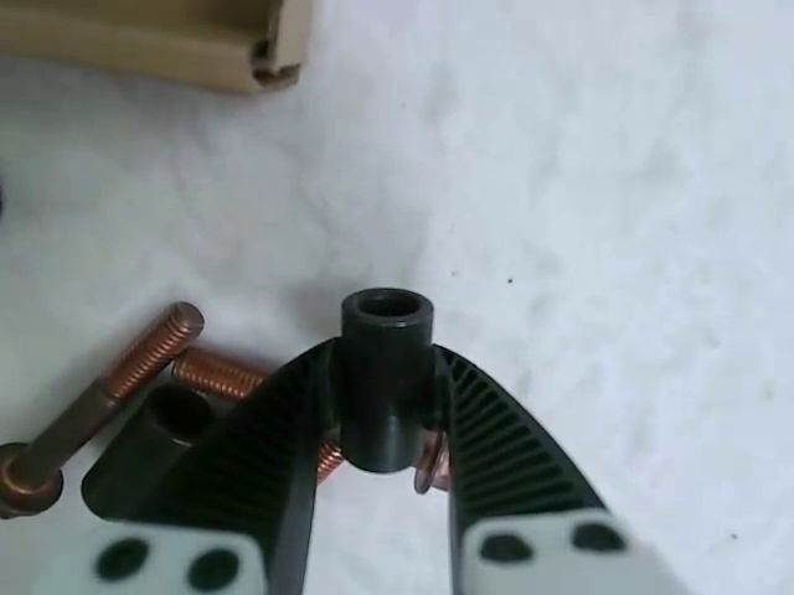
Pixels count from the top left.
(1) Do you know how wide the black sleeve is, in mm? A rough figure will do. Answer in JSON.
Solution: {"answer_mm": 21}
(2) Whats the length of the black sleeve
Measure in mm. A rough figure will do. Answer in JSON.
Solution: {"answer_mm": 41}
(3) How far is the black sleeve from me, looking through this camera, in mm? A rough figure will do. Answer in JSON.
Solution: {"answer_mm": 114}
